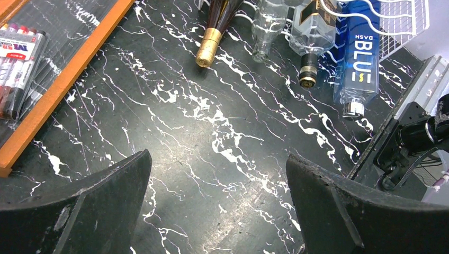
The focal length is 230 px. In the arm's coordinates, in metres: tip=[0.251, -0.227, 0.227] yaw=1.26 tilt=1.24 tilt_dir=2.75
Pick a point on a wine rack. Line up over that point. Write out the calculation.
Wine rack: at (403, 15)
Spot straight below the gripper: (184, 187)
Offset right in the picture ~ 0.341 m
Offset up in the picture ~ 0.281 m
Picture right, in the arm's axes = (cos(yaw), sin(yaw)) = (cos(1.26), sin(1.26)) = (0.306, 0.952)
Picture up, in the arm's axes = (-sin(yaw), cos(yaw)) = (-0.952, 0.306)
Move = offset right * picture right + offset up * picture up = 0.341 * (0.306, 0.952) + 0.281 * (-0.952, 0.306) = (-0.163, 0.411) m
Target = tip + move = (0.251, -0.227) + (-0.163, 0.411) = (0.088, 0.184) m
Length of the move = sqrt((-0.163)**2 + 0.411**2) = 0.442 m
Lined up already (within 0.02 m)? 0.442 >= 0.02, so no
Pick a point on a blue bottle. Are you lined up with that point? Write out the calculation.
Blue bottle: at (356, 88)
Spot straight below the gripper: (184, 187)
Offset right in the picture ~ 0.277 m
Offset up in the picture ~ 0.167 m
Picture right, in the arm's axes = (cos(yaw), sin(yaw)) = (cos(1.26), sin(1.26)) = (0.306, 0.952)
Picture up, in the arm's axes = (-sin(yaw), cos(yaw)) = (-0.952, 0.306)
Move = offset right * picture right + offset up * picture up = 0.277 * (0.306, 0.952) + 0.167 * (-0.952, 0.306) = (-0.074, 0.315) m
Target = tip + move = (0.251, -0.227) + (-0.074, 0.315) = (0.177, 0.088) m
Length of the move = sqrt((-0.074)**2 + 0.315**2) = 0.324 m
Lined up (within 0.02 m)? 0.324 >= 0.02, so no
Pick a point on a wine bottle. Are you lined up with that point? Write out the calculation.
Wine bottle: at (218, 23)
Spot straight below the gripper: (184, 187)
Offset right in the picture ~ 0.038 m
Offset up in the picture ~ 0.271 m
Picture right, in the arm's axes = (cos(yaw), sin(yaw)) = (cos(1.26), sin(1.26)) = (0.306, 0.952)
Picture up, in the arm's axes = (-sin(yaw), cos(yaw)) = (-0.952, 0.306)
Move = offset right * picture right + offset up * picture up = 0.038 * (0.306, 0.952) + 0.271 * (-0.952, 0.306) = (-0.246, 0.119) m
Target = tip + move = (0.251, -0.227) + (-0.246, 0.119) = (0.005, -0.108) m
Length of the move = sqrt((-0.246)**2 + 0.119**2) = 0.273 m
Lined up (within 0.02 m)? 0.273 >= 0.02, so no
